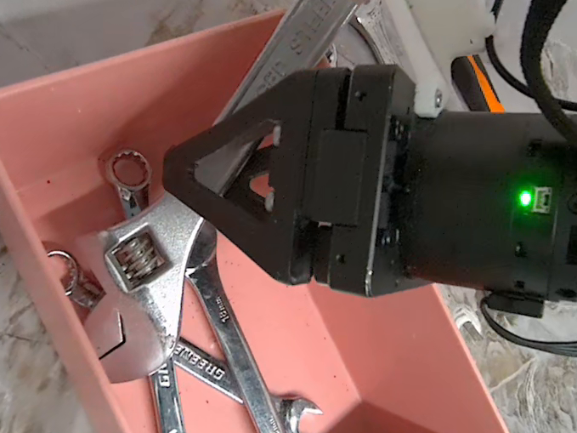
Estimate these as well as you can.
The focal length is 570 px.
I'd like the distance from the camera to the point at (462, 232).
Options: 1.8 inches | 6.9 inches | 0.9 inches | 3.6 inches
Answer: 6.9 inches
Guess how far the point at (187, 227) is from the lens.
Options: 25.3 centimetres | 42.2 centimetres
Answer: 25.3 centimetres
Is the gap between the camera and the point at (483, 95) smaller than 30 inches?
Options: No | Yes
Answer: Yes
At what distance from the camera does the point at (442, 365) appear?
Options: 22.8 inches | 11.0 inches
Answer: 11.0 inches
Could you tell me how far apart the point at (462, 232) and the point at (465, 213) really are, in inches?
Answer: 0.2 inches.
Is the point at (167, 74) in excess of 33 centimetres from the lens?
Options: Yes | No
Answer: No
